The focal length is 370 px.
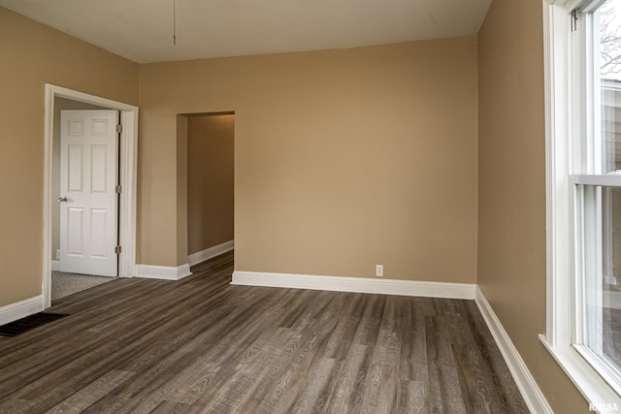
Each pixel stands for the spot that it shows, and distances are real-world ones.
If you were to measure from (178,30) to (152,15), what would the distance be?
1.19ft

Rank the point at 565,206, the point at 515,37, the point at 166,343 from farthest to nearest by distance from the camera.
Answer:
the point at 166,343
the point at 515,37
the point at 565,206

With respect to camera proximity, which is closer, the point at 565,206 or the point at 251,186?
the point at 565,206

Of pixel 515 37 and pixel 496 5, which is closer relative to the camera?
pixel 515 37

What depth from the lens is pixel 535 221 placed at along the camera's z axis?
6.45 ft

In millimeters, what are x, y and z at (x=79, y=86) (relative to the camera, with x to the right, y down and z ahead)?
(-2460, -1279, 3967)

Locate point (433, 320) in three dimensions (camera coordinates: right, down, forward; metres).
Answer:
(1.09, 1.01, 3.31)

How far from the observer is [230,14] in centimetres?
343

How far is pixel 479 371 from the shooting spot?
2367 millimetres

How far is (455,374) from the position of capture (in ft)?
7.67

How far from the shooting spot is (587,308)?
1.62 m

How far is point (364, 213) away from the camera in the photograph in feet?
13.7

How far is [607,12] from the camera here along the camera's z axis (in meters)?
1.46

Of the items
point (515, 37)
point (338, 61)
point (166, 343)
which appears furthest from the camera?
point (338, 61)

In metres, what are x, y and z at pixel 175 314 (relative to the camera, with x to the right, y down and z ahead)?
(-1.27, 1.01, 3.49)

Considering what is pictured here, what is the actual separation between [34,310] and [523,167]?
13.9 feet

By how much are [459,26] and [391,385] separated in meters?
3.32

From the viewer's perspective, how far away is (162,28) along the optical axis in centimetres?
377

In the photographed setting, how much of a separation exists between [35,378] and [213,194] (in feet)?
13.6

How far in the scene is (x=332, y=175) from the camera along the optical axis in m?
4.26

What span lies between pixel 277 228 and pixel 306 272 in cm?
63

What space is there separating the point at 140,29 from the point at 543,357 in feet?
14.1
